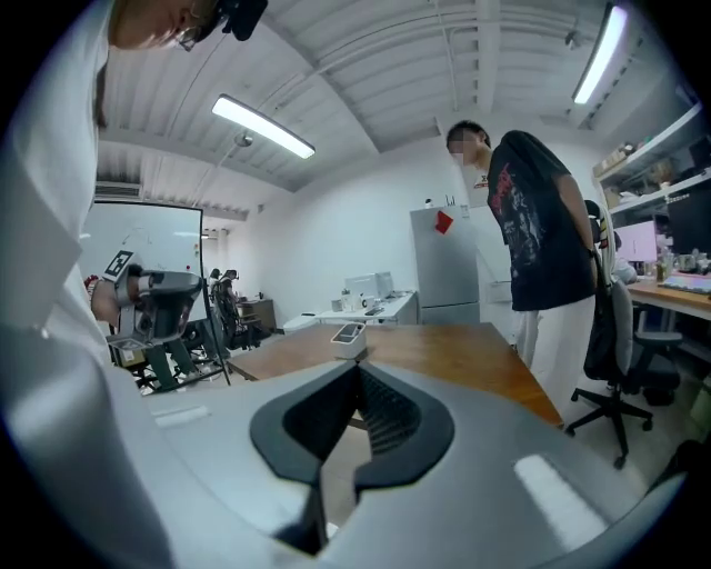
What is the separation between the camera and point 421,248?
134.9 centimetres

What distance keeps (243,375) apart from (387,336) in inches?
22.84

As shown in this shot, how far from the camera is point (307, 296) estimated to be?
2819 millimetres

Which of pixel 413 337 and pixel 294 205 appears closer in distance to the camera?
pixel 413 337

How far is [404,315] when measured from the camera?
160.6 centimetres

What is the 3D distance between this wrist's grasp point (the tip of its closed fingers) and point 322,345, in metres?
0.65

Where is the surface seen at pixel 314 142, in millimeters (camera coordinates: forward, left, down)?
(1912, 613, -1941)

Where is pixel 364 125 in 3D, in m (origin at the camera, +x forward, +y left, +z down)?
(1.682, -0.079, -2.004)

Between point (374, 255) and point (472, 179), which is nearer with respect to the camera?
point (472, 179)

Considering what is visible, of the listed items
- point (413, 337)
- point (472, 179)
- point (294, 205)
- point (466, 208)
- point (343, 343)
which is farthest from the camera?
point (294, 205)

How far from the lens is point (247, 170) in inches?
79.72

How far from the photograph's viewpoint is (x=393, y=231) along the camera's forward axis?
2.04 metres

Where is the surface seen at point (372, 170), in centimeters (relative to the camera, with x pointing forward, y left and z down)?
(213.0, -19.9, -158.0)

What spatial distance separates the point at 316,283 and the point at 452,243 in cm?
209.3

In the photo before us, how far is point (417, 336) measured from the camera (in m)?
0.67

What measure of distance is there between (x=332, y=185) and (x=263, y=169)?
3.973 ft

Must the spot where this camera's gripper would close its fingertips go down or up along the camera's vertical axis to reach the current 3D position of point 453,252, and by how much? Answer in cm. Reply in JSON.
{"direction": "up", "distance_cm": 29.0}

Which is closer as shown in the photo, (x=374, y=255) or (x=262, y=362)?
(x=262, y=362)

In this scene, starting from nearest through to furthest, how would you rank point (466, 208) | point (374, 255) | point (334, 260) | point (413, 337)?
point (413, 337), point (466, 208), point (374, 255), point (334, 260)

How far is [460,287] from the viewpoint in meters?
1.28

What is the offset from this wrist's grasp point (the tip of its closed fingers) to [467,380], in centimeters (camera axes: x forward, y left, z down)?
(22.0, -26.8, 18.7)

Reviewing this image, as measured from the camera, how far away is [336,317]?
45.45 inches

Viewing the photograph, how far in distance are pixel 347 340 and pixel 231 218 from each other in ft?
15.09

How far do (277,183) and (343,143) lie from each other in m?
1.35

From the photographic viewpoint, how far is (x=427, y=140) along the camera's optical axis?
174.5 cm

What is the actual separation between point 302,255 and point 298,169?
150.1 centimetres

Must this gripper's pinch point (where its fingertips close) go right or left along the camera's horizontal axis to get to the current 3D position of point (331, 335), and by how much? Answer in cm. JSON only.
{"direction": "left", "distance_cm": 13.1}
